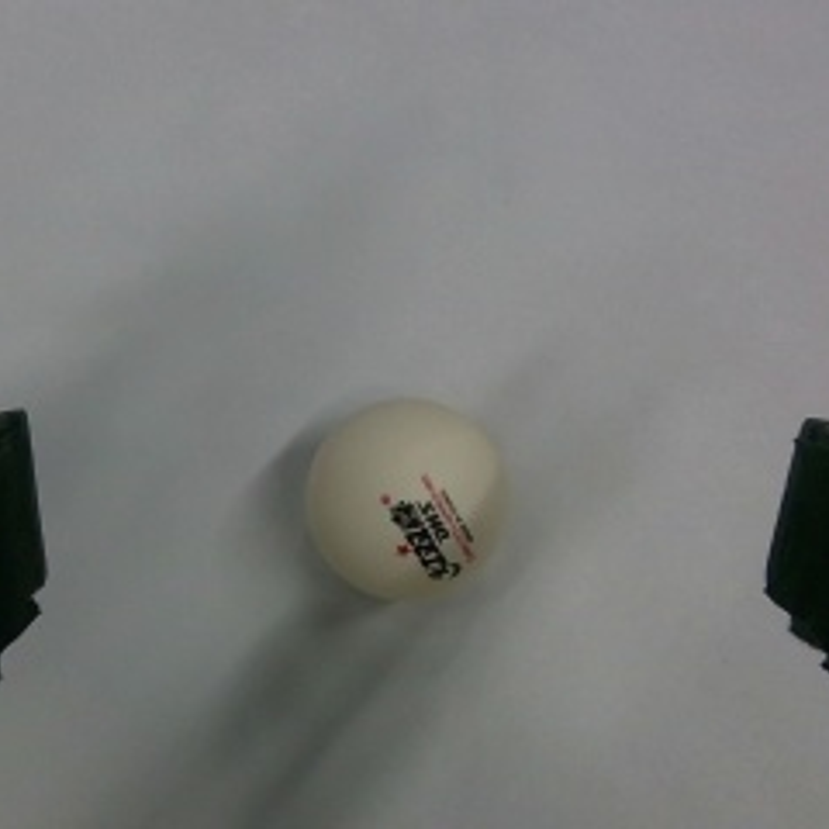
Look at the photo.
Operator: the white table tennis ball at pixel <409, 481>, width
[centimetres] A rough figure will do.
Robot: 4 cm
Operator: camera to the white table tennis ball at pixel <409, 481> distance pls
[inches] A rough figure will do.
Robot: 5 in
